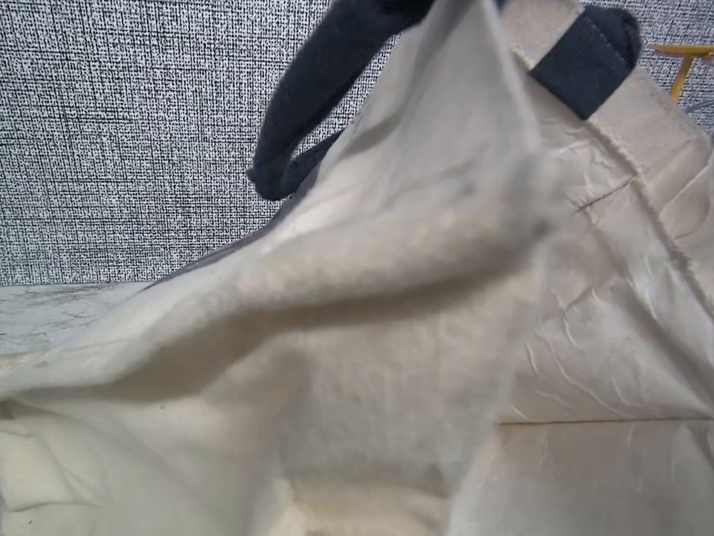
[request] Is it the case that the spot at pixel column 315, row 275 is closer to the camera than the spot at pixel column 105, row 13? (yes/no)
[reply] yes
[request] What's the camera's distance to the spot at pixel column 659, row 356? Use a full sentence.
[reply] In camera coordinates, the spot at pixel column 659, row 356 has a depth of 209 millimeters.
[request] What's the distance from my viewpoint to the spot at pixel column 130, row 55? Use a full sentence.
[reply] The distance from the camera to the spot at pixel column 130, row 55 is 435 millimeters.
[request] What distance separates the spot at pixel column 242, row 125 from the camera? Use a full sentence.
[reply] Relative to the camera, the spot at pixel column 242, row 125 sits at a depth of 500 millimeters.
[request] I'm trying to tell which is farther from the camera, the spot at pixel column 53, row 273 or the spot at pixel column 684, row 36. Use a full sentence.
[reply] Measured from the camera, the farther of the spot at pixel column 53, row 273 and the spot at pixel column 684, row 36 is the spot at pixel column 684, row 36.
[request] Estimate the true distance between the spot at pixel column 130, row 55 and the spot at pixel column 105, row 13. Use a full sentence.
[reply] The actual distance between the spot at pixel column 130, row 55 and the spot at pixel column 105, row 13 is close to 41 millimeters.
